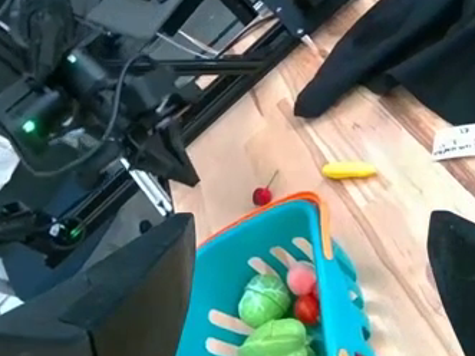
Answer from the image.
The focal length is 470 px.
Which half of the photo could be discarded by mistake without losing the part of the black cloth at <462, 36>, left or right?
left
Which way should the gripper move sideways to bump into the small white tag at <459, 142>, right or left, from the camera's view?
right
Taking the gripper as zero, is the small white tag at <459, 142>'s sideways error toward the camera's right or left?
right
